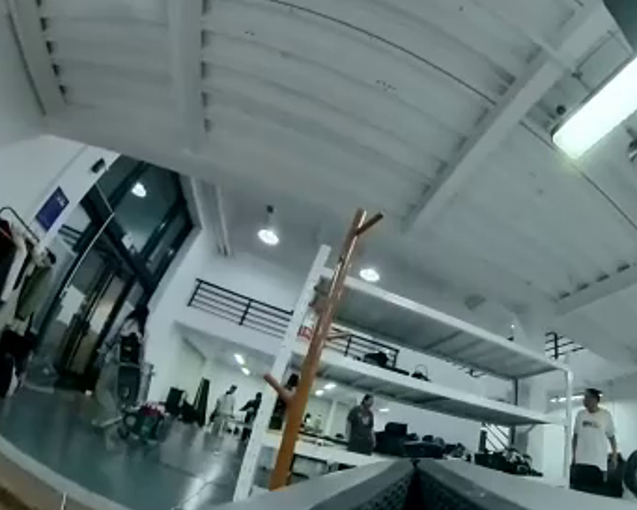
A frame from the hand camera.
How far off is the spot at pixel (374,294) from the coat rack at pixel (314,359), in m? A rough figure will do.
0.88 m
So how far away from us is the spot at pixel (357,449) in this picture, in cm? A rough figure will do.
109 cm
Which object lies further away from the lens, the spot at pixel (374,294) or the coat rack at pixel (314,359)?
the spot at pixel (374,294)
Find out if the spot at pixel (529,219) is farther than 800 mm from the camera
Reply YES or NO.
YES
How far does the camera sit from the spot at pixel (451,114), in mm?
1562 mm
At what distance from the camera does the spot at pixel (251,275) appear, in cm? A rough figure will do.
746 cm
